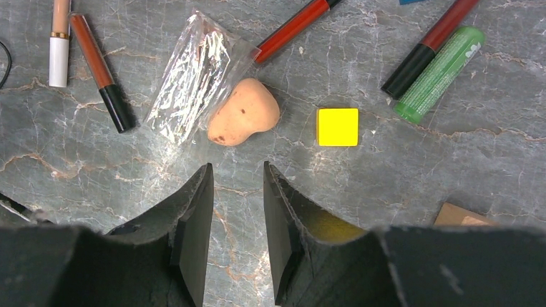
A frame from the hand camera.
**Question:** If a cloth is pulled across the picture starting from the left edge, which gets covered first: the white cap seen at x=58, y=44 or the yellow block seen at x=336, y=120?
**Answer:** the white cap

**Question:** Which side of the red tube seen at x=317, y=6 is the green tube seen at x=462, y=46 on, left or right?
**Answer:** right

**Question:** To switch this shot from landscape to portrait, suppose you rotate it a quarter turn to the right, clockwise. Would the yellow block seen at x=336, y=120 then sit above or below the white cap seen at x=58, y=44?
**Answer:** below

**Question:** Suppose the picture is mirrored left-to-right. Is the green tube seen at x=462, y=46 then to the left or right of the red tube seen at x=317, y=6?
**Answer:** left

